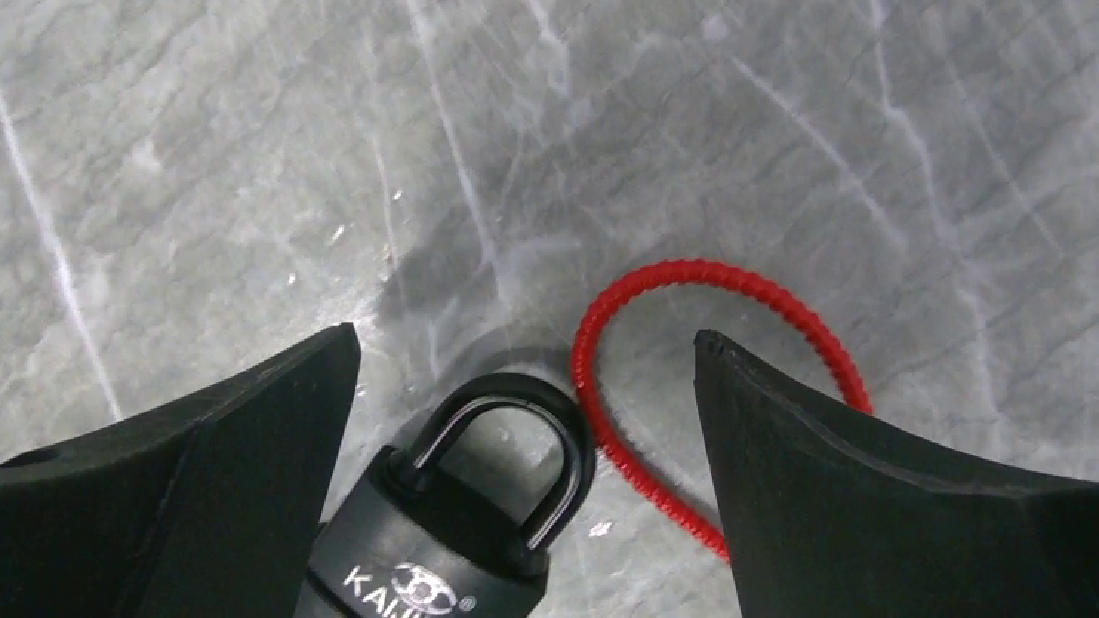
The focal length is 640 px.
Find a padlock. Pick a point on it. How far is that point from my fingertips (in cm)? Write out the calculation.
Where the fingertips would meet: pixel (519, 340), depth ≈ 14.9 cm
Padlock: pixel (421, 555), depth ≈ 14.9 cm
Ahead = object depth − fingertip depth = 14.9 − 14.9 = 0.0 cm
Right of the fingertips ≈ -2.3 cm
Down from the fingertips ≈ 5.0 cm
Total distance = √(ahead² + right² + down²) = √(0.0² + (-2.3)² + 5.0²) = 5.5 cm
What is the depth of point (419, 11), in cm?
14.3
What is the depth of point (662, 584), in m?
0.171
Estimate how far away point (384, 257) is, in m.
0.159
